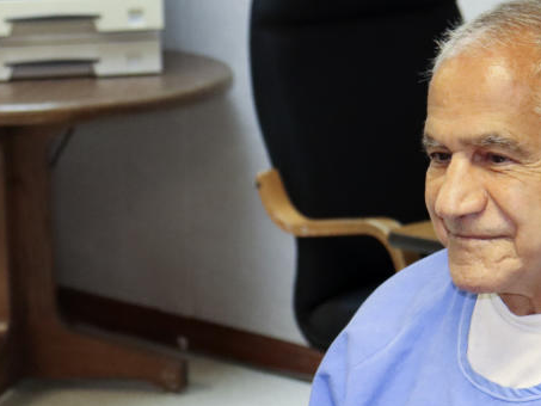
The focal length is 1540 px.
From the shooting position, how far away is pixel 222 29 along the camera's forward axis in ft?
12.9

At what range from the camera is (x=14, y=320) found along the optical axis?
12.4ft

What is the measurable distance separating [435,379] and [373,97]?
1659mm

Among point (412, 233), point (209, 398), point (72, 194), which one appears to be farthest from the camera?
point (72, 194)

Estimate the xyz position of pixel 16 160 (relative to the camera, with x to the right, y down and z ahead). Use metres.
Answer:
(-0.61, -0.10, 3.75)

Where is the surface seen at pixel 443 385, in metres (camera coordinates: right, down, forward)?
(0.14, 0.15, 1.27)

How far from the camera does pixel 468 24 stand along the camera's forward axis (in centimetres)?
122

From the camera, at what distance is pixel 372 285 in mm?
2845

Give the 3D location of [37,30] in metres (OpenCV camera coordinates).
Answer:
(-0.54, -0.40, 3.59)

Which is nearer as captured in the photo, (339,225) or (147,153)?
(339,225)

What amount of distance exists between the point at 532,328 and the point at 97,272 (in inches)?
130

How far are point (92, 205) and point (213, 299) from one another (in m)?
0.53

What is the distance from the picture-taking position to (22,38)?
358 cm

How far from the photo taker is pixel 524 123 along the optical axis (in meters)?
1.17

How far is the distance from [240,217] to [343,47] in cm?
118

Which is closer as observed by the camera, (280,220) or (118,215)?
(280,220)

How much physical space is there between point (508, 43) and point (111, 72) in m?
2.54

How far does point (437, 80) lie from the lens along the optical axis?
47.6 inches

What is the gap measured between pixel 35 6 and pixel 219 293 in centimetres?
96

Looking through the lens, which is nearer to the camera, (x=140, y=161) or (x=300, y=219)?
(x=300, y=219)

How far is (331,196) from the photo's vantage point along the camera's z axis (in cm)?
280

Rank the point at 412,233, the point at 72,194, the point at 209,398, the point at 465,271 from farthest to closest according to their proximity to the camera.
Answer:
the point at 72,194, the point at 209,398, the point at 412,233, the point at 465,271

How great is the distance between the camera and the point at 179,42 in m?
4.09
